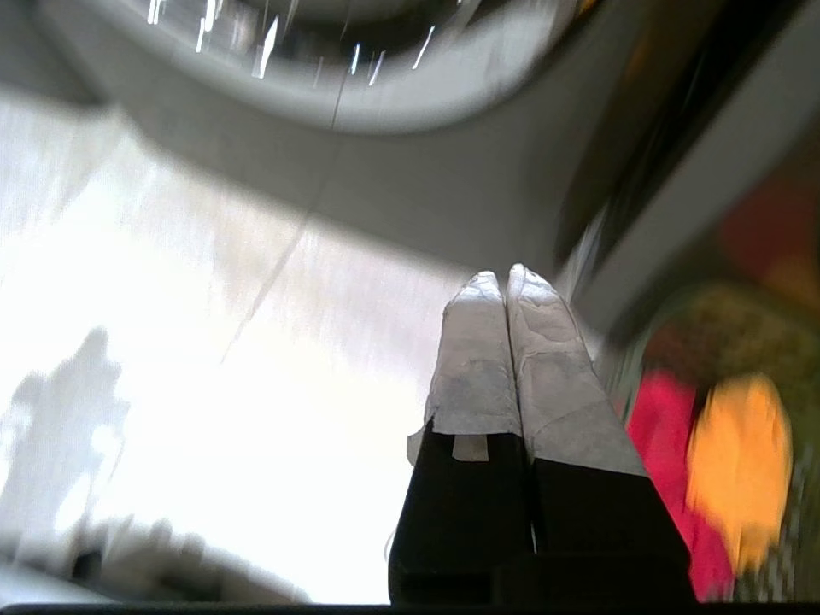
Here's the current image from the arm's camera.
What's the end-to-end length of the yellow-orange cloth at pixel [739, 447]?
~21.1 centimeters
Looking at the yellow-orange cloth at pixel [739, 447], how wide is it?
~10.7 centimeters
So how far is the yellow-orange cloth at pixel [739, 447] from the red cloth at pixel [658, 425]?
~8.5 centimeters
